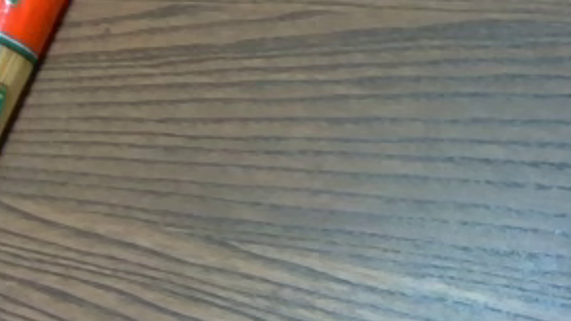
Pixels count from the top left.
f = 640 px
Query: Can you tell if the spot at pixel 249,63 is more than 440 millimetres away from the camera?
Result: No
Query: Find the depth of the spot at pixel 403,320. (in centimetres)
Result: The spot at pixel 403,320 sits about 26 centimetres away.
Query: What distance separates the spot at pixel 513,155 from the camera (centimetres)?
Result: Looks like 27 centimetres.
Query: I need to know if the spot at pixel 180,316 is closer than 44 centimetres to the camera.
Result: Yes
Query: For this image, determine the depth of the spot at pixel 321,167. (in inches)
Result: It's about 11 inches away.
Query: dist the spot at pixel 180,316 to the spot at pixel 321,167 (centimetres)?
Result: Best guess: 9 centimetres.
